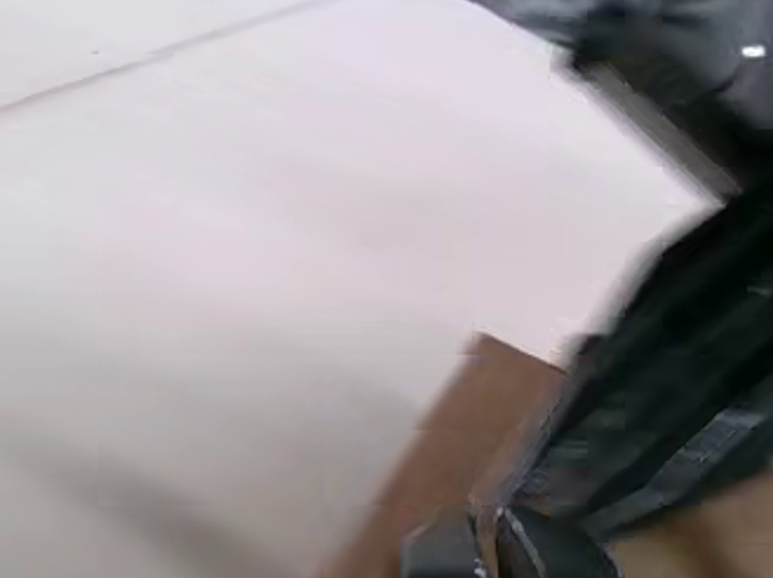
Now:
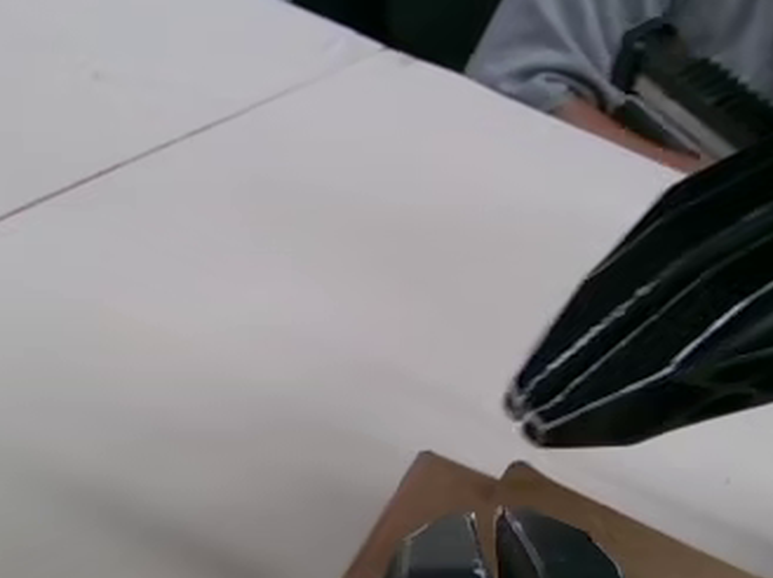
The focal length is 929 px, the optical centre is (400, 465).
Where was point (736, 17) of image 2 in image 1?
out of view
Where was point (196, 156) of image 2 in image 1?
[206, 67]
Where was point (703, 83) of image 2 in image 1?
moved
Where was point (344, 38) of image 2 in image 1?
out of view
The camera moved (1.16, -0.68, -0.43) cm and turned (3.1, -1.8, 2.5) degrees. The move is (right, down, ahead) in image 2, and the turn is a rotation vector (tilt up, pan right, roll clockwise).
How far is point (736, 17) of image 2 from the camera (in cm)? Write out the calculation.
Same point in image 1: out of view, so can't triangulate
Depth ≈ 82.7 cm
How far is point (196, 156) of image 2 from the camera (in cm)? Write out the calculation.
Same point in image 1: (206, 67)
Lens distortion: small
Without the rotation = (206, 67) rotated by (-3.1, 1.8, -2.5) degrees = (224, 135)
Shift in x = 224 − 196 = 28 px
Pixels from centre = 224 − 400 = -176 px
Depth = (focal length × move right − pixels from centre × move ahead) / shift = (929 × 1.16 − (-176) × (-0.43)) / 28 = (1077.64 − 75.68) / 28 = 1001.96 / 28 = 35.8 cm
